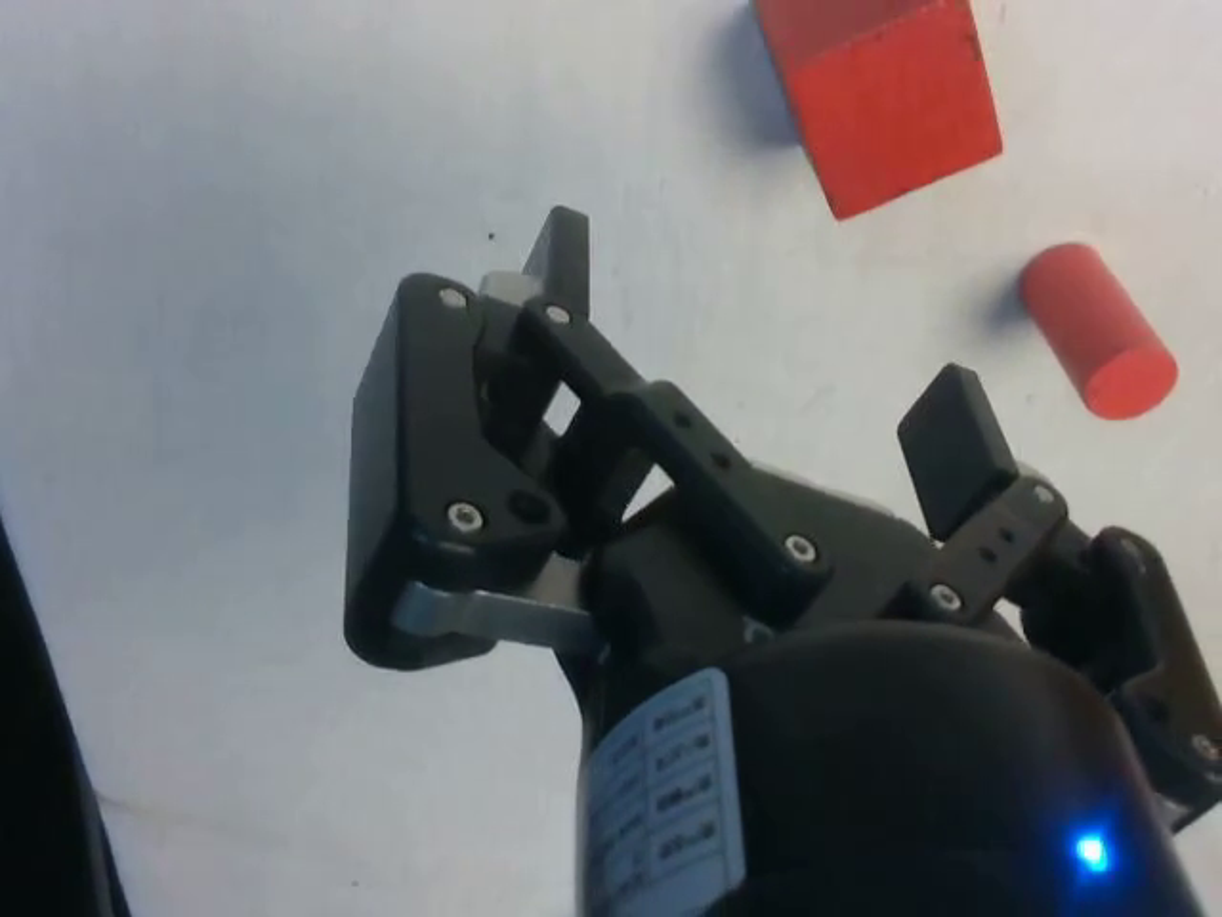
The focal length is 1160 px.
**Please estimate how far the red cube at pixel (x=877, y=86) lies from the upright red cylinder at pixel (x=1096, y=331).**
From the red cube to the upright red cylinder it is 0.120 metres.

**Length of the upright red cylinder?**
Tip to tip, the upright red cylinder measures about 0.067 metres.

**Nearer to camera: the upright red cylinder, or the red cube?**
For the upright red cylinder versus the red cube, closer to the camera is the red cube.

